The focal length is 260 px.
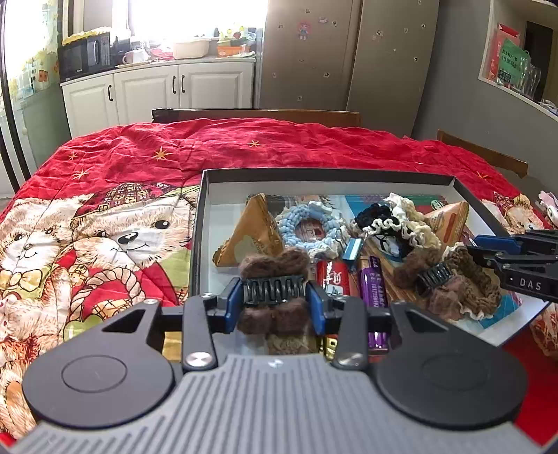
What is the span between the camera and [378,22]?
0.917 metres

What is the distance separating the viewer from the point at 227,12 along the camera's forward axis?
1402 mm

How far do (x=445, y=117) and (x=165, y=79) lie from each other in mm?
1637

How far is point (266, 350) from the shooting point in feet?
0.483

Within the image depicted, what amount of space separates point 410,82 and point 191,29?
5.029ft

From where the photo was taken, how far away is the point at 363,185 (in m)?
0.275

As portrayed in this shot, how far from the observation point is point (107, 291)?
0.166 metres

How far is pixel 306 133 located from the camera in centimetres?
40.6

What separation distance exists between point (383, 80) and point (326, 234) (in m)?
1.281

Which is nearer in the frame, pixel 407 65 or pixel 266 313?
pixel 266 313

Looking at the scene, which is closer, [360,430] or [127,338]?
[360,430]

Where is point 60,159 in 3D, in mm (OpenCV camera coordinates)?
(-356, -104, 308)

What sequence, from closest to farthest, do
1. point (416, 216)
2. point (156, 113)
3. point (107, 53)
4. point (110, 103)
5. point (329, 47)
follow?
point (416, 216), point (156, 113), point (329, 47), point (107, 53), point (110, 103)

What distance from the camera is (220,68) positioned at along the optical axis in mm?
1322

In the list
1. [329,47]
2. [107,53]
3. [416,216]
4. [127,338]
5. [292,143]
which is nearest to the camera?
[127,338]

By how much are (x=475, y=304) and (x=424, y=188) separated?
0.570 ft

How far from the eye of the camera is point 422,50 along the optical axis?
39.82 inches

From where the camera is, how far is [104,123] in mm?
1390

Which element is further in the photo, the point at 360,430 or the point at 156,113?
the point at 156,113

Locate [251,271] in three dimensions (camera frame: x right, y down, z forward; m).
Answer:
(-0.014, 0.028, 0.145)

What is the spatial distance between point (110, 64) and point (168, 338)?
70.37 inches

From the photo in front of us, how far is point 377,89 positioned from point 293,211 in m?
1.259

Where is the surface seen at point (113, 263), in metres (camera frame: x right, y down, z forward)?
(-0.139, 0.035, 0.189)
